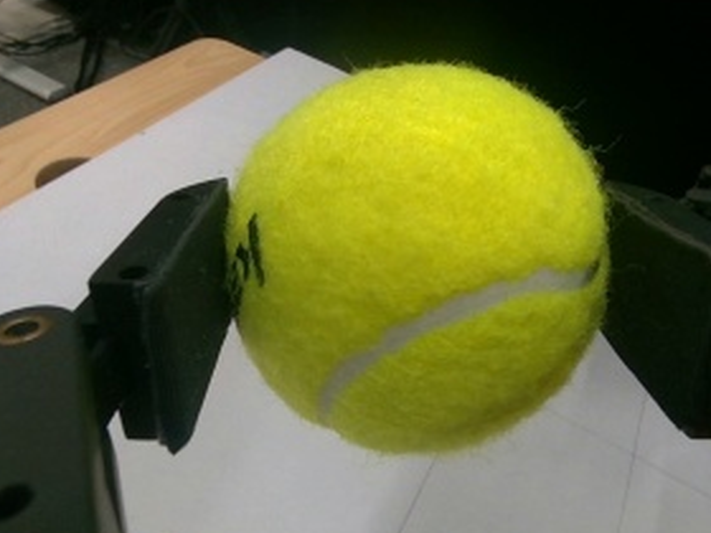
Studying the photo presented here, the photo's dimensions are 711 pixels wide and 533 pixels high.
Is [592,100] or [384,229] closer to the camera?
[384,229]

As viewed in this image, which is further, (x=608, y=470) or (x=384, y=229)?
(x=608, y=470)

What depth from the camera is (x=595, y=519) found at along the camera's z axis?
0.263m

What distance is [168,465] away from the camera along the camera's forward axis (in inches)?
9.95

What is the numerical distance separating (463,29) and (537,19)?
0.538 feet

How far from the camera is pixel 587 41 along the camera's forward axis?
0.945m

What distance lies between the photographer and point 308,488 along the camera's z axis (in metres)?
0.255

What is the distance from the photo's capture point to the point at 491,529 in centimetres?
25.3

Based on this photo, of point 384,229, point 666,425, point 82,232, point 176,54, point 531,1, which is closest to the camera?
point 384,229

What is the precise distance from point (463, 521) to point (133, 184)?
298 mm

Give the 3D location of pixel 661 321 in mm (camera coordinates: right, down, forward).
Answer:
(51, 9, 89)

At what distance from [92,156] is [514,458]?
0.370 meters

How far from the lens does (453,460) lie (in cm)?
27.5

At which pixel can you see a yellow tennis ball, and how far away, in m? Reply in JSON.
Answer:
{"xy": [422, 260], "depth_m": 0.076}

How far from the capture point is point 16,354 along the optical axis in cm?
6.8

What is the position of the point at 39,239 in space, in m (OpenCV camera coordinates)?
(-0.189, -0.016, 0.335)

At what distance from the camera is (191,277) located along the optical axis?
0.088m

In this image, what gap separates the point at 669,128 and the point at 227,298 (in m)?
1.027
